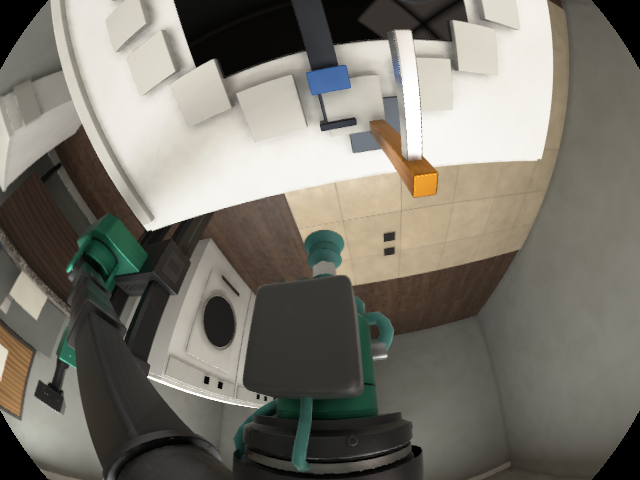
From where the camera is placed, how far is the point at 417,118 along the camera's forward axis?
5.96 inches

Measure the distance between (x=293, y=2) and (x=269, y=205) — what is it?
1420mm

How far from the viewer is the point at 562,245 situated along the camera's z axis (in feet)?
3.812

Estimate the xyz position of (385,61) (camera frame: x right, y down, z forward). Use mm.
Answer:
(99, -271, 243)

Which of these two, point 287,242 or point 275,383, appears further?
point 287,242

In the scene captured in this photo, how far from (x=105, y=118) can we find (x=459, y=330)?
4.471 metres

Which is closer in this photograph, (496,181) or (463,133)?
(463,133)

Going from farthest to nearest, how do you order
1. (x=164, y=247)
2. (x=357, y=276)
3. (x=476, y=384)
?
(x=476, y=384), (x=357, y=276), (x=164, y=247)

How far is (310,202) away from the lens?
4.951 feet

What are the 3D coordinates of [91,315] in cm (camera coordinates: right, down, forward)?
(-29.3, 9.7, 15.7)

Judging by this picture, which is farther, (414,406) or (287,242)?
(414,406)

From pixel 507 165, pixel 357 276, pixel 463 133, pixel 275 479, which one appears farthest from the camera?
pixel 357 276

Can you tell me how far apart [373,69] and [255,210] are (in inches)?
56.63

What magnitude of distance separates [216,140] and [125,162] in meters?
0.255

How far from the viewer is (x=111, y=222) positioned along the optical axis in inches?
20.54

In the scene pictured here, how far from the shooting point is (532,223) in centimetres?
159.7

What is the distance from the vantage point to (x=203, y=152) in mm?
345

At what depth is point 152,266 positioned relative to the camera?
24.30 inches

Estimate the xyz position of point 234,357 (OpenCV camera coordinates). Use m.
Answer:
(-0.786, 1.081, 1.704)

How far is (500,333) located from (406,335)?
1639 mm

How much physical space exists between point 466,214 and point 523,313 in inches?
70.63

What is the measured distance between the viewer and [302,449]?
0.035 m

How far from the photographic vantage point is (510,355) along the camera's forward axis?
197.3cm
